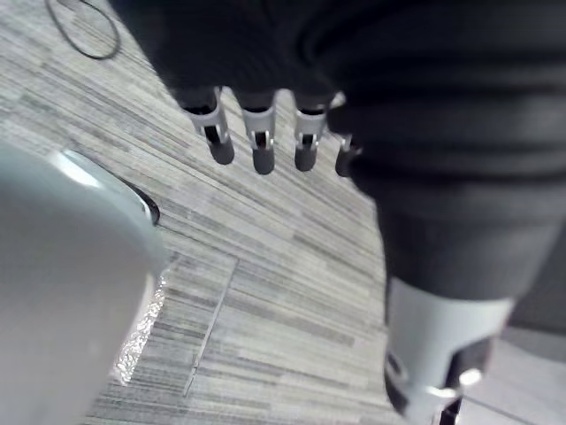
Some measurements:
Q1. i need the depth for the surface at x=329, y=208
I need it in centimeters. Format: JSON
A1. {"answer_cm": 86}

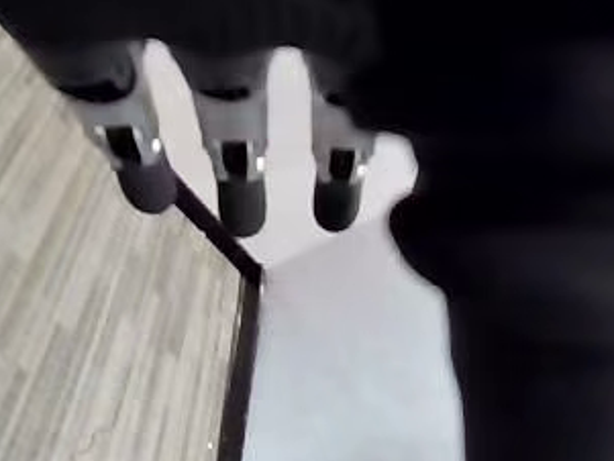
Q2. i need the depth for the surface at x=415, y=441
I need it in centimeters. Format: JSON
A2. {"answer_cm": 86}

